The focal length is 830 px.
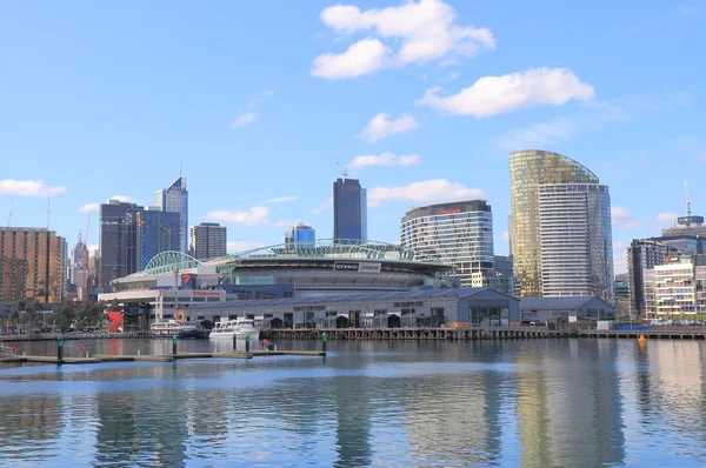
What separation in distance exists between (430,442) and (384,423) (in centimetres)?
676

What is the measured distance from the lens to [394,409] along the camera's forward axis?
52.6m

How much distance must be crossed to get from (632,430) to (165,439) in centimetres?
2428

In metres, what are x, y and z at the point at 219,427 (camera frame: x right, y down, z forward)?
(-7.45, 10.80, 46.09)

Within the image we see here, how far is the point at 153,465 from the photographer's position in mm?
36094

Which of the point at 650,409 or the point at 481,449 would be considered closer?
the point at 481,449

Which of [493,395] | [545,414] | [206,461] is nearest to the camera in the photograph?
[206,461]

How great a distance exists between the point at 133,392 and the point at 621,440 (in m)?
39.4

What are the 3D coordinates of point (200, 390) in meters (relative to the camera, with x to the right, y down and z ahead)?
(-12.19, 12.57, 66.12)

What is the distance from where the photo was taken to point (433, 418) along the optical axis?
4844 centimetres

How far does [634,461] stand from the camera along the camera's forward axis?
117 feet

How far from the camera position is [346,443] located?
4056cm

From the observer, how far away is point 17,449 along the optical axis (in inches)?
1566

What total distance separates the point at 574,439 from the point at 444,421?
849cm

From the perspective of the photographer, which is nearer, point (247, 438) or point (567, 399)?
point (247, 438)

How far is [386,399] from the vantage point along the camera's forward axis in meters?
58.3

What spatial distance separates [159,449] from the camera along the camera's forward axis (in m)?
39.5

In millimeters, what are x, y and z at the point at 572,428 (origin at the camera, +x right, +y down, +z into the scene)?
(11701, 10384, 44062)

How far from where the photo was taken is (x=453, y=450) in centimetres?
3825

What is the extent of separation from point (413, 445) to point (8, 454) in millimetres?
18994

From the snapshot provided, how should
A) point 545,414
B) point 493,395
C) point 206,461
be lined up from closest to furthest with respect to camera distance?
point 206,461
point 545,414
point 493,395

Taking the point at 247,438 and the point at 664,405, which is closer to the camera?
the point at 247,438

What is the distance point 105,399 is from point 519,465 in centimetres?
3572
